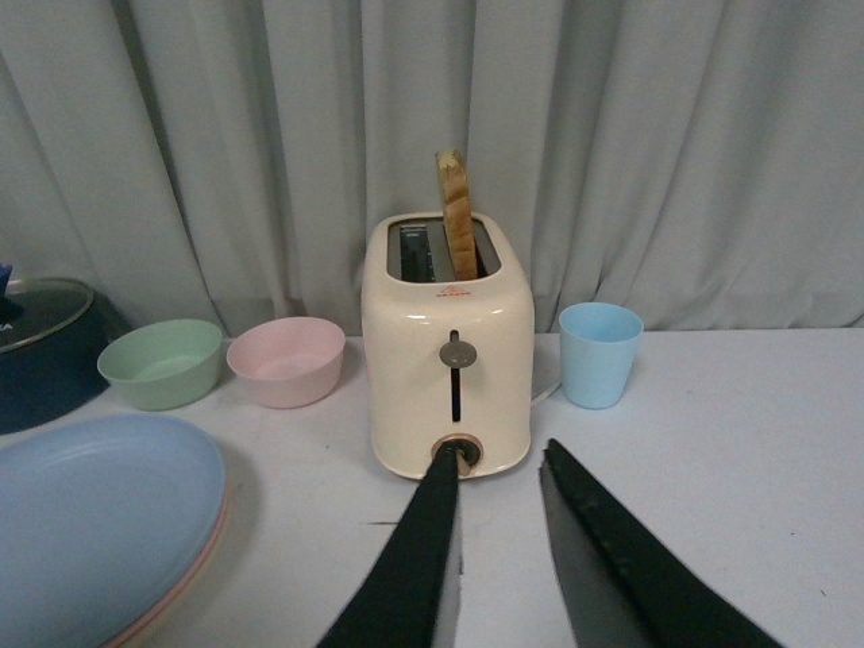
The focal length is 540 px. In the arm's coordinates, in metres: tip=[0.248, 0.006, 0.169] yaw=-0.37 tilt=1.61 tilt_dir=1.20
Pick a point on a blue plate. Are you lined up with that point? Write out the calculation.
Blue plate: pixel (96, 520)
Going straight down, the gripper lands: below the image
Offset right in the image ≈ -0.271 m
Offset up in the image ≈ 0.213 m
Image right, in the arm's axes = (cos(yaw), sin(yaw)) = (cos(-0.37), sin(-0.37)) = (0.932, -0.362)
Image up, in the arm's axes = (-sin(yaw), cos(yaw)) = (0.362, 0.932)
Move = offset right * image right + offset up * image up = -0.271 * (0.932, -0.362) + 0.213 * (0.362, 0.932) = (-0.175, 0.297) m
Goal = tip + move = (0.248, 0.006) + (-0.175, 0.297) = (0.073, 0.303) m
Distance to move = sqrt((-0.175)^2 + 0.297^2) = 0.345 m
Lined up (within 0.02 m)? 0.345 >= 0.02, so no
